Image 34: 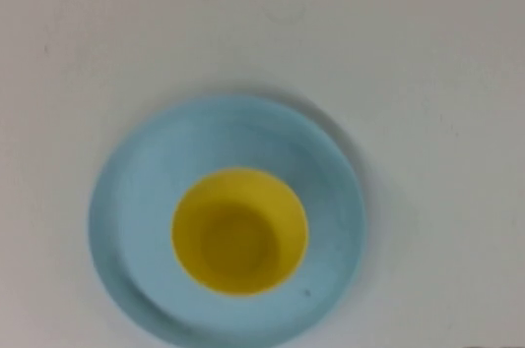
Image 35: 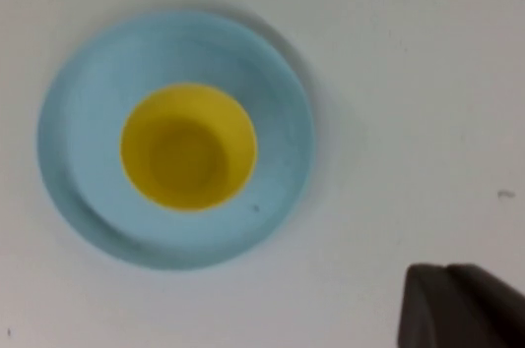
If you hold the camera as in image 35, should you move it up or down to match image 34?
up
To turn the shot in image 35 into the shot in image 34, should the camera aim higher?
yes
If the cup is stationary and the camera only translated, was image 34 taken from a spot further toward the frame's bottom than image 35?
no
